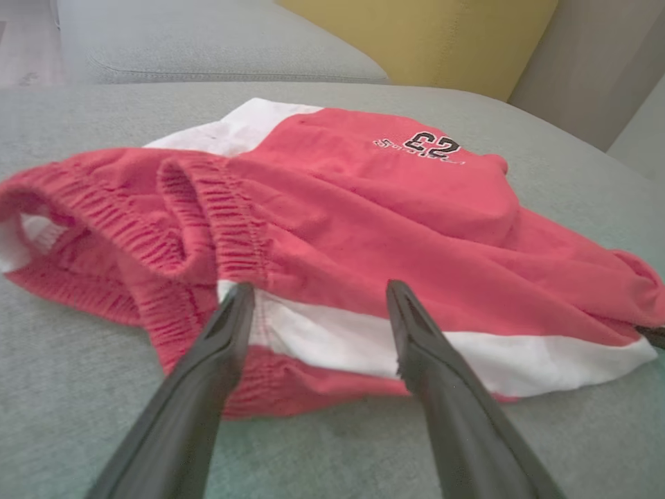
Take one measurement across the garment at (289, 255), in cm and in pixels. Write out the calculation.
True size ≈ 26.3 cm
Edges: (6, 276), (579, 234)
Apparent size = √((579 − 6)² + (276 − 234)²) = 575 px
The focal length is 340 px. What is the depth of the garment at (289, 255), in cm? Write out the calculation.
Distance from the camera = focal length × true size ÷ apparent size = 340 × 26.3 ÷ 575 = 15.6 cm
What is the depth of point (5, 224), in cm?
10.9
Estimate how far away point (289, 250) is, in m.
0.122
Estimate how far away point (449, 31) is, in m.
0.630
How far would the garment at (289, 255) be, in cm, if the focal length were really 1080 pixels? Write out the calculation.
Distance from the camera = focal length × true size ÷ apparent size = 1080 × 26.3 ÷ 575 = 49.4 cm
